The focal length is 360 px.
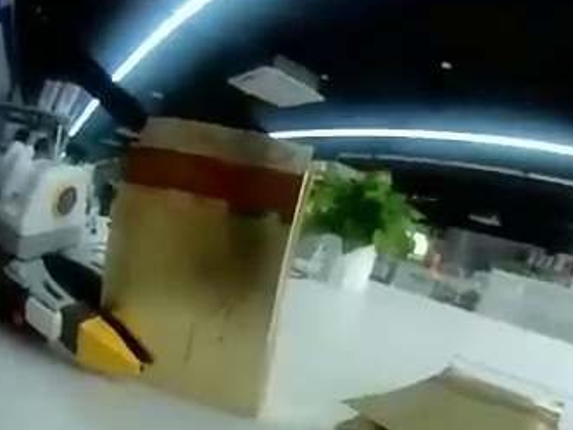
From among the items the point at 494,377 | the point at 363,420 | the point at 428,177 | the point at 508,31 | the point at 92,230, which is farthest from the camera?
the point at 428,177

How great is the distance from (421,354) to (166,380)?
1.113 feet

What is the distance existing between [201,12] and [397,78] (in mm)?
2223

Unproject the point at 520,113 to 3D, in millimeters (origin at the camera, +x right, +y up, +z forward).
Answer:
(2328, 1207, 3218)

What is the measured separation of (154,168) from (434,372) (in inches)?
13.59

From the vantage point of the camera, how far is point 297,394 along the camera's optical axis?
252 millimetres

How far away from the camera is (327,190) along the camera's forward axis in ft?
3.033

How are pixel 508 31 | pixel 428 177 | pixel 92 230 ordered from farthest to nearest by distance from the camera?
pixel 428 177, pixel 508 31, pixel 92 230

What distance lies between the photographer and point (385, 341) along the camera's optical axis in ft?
1.524

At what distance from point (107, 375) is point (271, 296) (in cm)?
13.3

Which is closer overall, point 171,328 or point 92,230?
point 171,328

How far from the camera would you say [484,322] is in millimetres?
840

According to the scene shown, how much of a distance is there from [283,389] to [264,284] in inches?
4.11

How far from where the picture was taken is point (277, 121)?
5566mm

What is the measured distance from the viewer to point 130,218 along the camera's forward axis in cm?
22.3

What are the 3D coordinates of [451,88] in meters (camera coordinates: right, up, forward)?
(1.578, 1.377, 3.386)

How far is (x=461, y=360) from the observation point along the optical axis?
1.388ft

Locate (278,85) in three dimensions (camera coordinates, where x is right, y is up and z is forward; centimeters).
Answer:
(-17.6, 154.5, 424.0)

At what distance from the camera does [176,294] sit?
21.5 cm

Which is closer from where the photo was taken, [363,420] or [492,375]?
[363,420]

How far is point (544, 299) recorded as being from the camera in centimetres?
92.0

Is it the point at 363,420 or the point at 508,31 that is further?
the point at 508,31

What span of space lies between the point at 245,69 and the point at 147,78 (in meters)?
1.820
